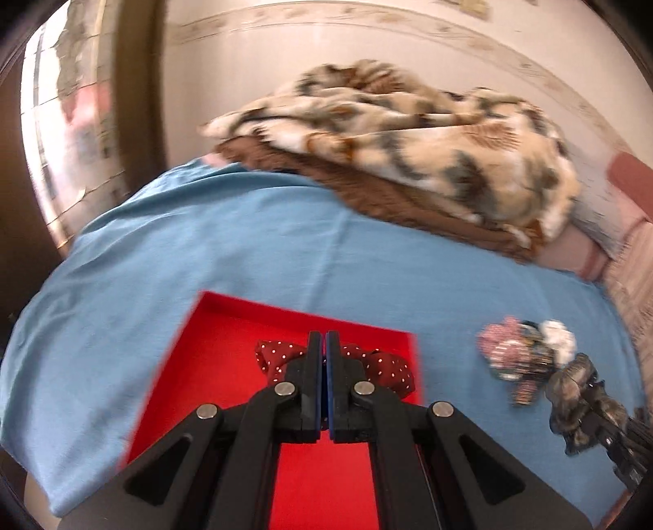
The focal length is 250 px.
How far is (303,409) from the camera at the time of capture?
0.07 meters

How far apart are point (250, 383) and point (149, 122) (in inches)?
39.94

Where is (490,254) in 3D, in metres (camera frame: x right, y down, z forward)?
(0.375, -0.042, 0.473)

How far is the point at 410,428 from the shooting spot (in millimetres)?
56

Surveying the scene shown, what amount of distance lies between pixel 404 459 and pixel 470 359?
0.29m

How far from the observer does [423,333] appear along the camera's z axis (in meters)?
0.30

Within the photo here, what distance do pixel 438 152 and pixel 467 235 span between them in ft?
0.62

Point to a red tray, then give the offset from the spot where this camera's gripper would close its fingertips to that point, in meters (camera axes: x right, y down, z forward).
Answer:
(212, 342), offset (-0.116, 0.038, 0.106)

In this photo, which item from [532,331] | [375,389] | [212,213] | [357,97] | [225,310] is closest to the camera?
[375,389]

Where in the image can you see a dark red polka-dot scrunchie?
[388, 367]

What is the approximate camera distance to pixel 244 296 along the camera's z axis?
299mm

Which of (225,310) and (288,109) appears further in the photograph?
(288,109)

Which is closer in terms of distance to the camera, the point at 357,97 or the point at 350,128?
the point at 350,128

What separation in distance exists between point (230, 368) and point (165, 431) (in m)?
0.10

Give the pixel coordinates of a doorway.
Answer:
(73, 122)

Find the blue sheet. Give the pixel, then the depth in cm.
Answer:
[203, 244], 35.7 cm

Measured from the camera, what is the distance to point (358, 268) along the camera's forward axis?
0.37 metres

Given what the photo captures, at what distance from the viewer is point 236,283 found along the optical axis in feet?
1.02

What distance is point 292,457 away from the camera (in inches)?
6.70

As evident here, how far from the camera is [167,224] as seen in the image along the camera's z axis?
0.38 m

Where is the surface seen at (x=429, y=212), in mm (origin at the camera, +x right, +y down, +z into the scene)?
(218, -125, 474)
